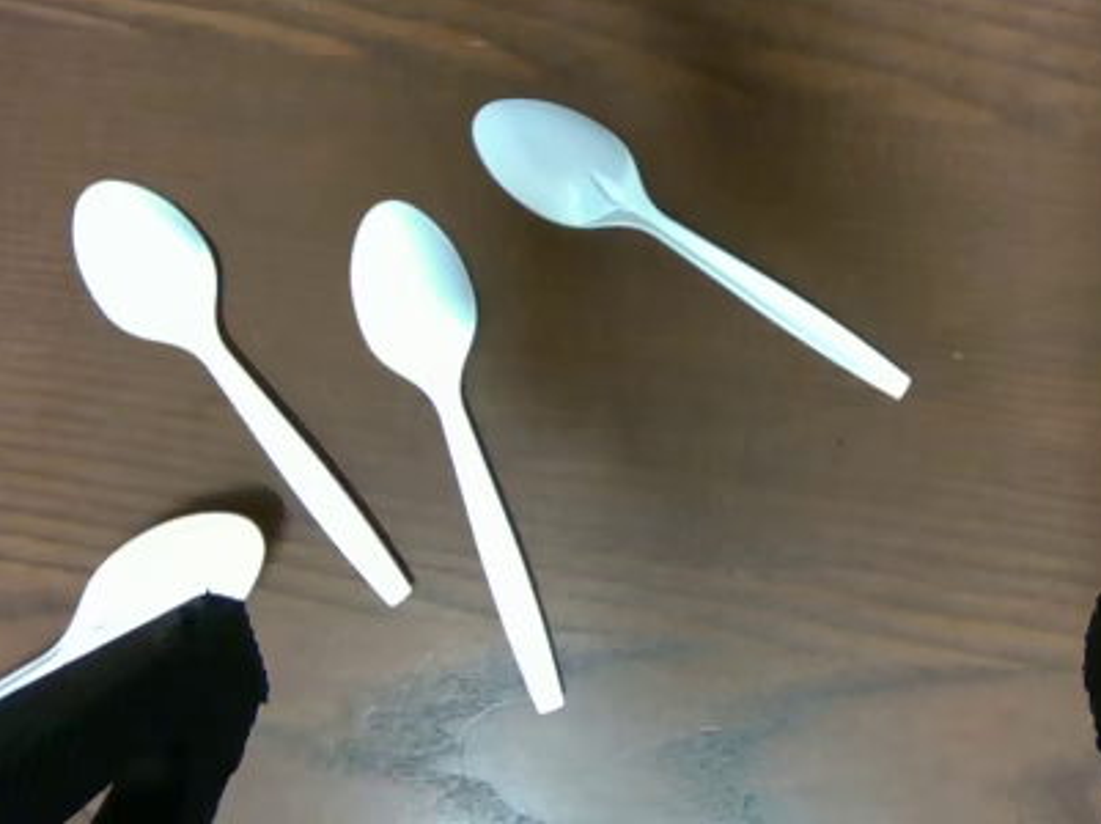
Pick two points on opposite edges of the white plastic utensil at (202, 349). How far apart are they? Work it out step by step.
Real span ≈ 13.7 cm
Edge pixels: (92, 184), (324, 532)
Apparent span = sqrt((324 - 92)^2 + (532 - 184)^2) = 418 px
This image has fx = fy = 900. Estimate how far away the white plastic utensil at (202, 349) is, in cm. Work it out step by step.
Distance = focal length * real span / apparent span = 900 * 13.7 / 418 = 29.5 cm
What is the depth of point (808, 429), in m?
0.290
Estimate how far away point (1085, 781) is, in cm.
27.7
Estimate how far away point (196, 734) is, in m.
0.085
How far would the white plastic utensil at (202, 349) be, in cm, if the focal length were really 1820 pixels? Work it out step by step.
Distance = focal length * real span / apparent span = 1820 * 13.7 / 418 = 59.7 cm
